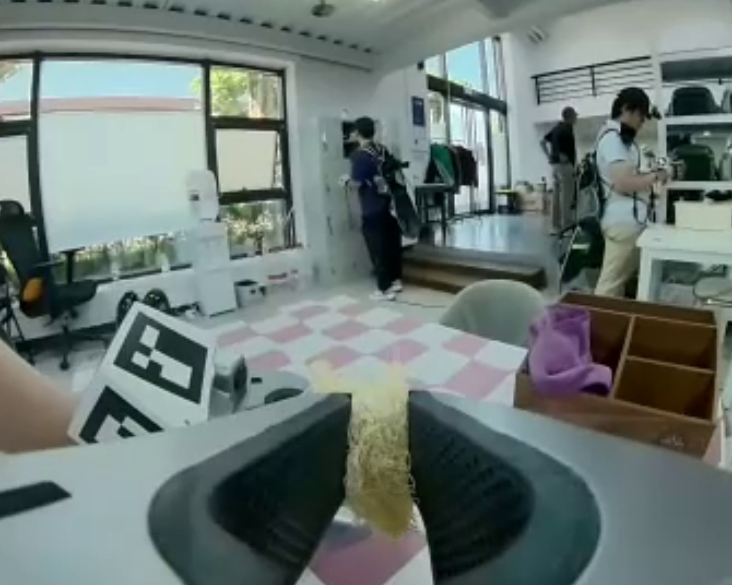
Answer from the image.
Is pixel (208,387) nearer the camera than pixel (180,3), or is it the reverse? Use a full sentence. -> Comparing how far pixel (208,387) and pixel (180,3) are from the camera, the nearer is pixel (208,387).
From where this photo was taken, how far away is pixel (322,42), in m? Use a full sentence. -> The depth of pixel (322,42) is 3.19 m.
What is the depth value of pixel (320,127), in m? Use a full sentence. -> The distance between the camera and pixel (320,127) comes out to 3.09 m.
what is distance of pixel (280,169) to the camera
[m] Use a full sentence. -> Pixel (280,169) is at a depth of 3.76 m.
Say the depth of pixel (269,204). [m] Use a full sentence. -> From where the picture was taken, pixel (269,204) is about 3.80 m away.
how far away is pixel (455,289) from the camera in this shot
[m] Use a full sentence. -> The distance between the camera and pixel (455,289) comes out to 3.14 m.
